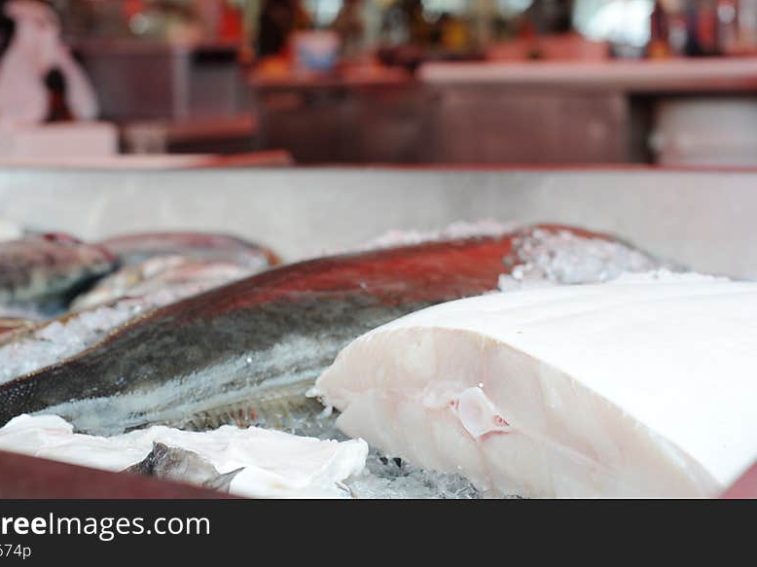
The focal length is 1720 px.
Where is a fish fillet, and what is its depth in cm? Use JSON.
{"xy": [214, 446], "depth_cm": 122.9}
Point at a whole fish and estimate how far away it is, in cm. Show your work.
Position in the image: (162, 280)
Endpoints: (74, 300), (263, 268)
Span in pixels = √((263 − 74)² + (300 − 268)²) = 192 px
Actual span ≈ 18.7 cm
Distance from the camera = focal length × actual span ÷ span in pixels = 1720 × 18.7 ÷ 192 = 167.5 cm
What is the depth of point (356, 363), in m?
1.264
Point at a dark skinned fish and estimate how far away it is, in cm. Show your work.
Position in the image: (189, 248)
Endpoints: (97, 244), (274, 254)
Span in pixels = √((274 − 97)² + (254 − 244)²) = 177 px
Actual span ≈ 18.8 cm
Distance from the camera = focal length × actual span ÷ span in pixels = 1720 × 18.8 ÷ 177 = 182.7 cm
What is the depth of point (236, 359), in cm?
134.3
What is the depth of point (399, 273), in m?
1.437
